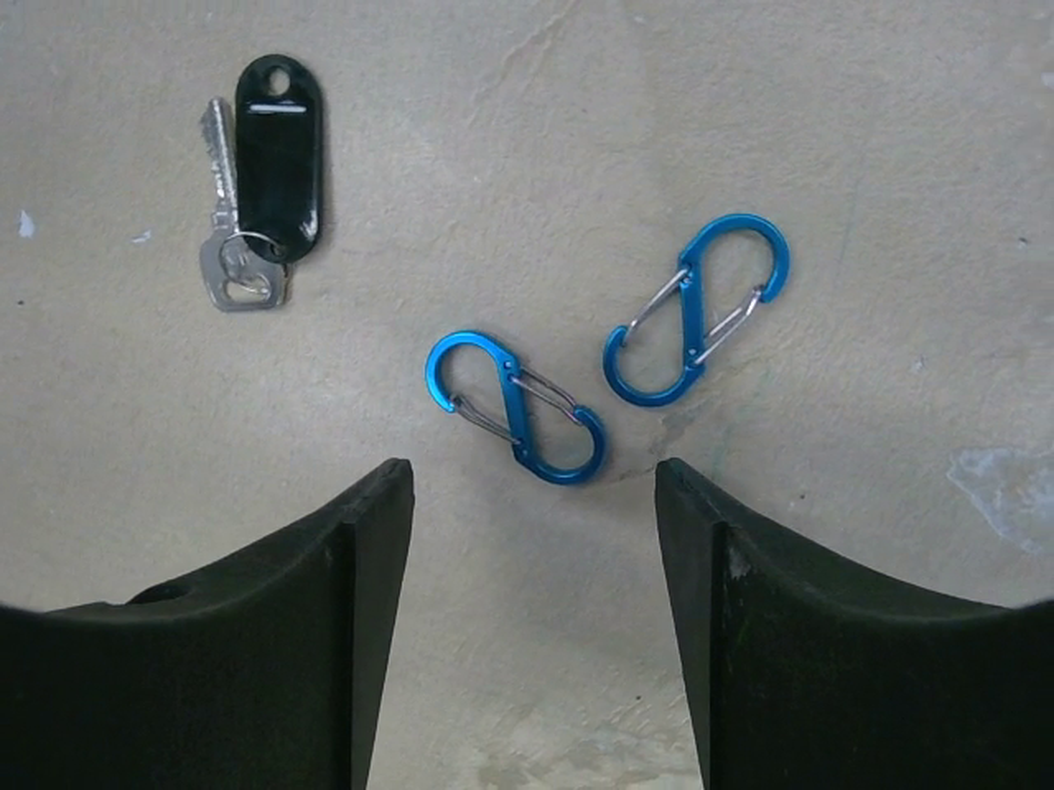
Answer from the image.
depth from camera for the black tag @ column 280, row 94
A) 306mm B) 78mm C) 606mm D) 155mm
D
Measure longest side of the blue clip @ column 700, row 344.
A) 12mm B) 52mm C) 6mm D) 25mm
B
The black tag @ column 280, row 94 — how long is it?
A) 177mm B) 49mm C) 93mm
B
Determine the distance from the blue clip @ column 700, row 344 to the black tag @ column 280, row 94.
A) 60mm B) 117mm C) 229mm D) 445mm
B
camera to the blue clip @ column 700, row 344 distance pls
A) 152mm B) 107mm
A
